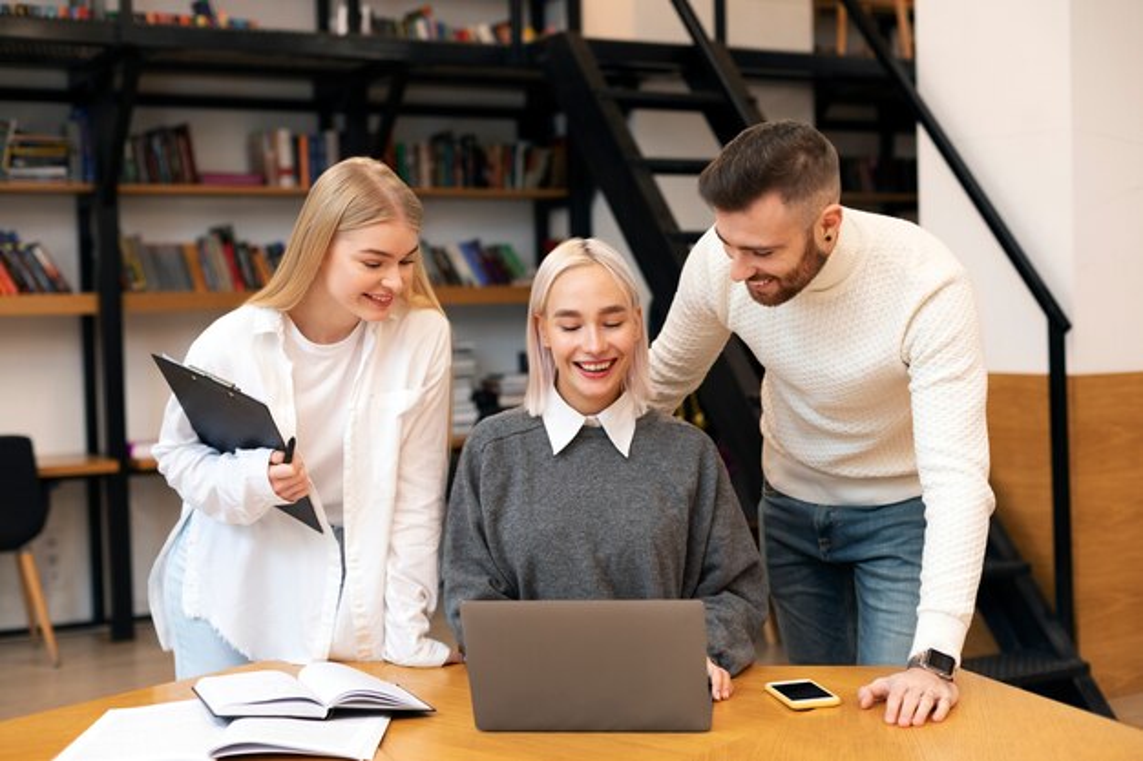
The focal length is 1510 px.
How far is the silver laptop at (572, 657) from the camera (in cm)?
195.5
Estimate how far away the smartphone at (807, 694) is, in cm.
211.9
